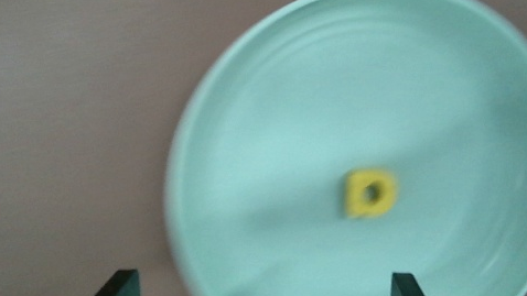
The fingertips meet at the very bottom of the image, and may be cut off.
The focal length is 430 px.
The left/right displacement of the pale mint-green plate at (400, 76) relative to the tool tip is 2.5 in to the right.
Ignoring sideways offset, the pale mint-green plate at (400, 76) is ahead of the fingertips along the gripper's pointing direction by 2.4 in.
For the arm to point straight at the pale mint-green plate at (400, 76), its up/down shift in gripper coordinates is 3.1 in up.
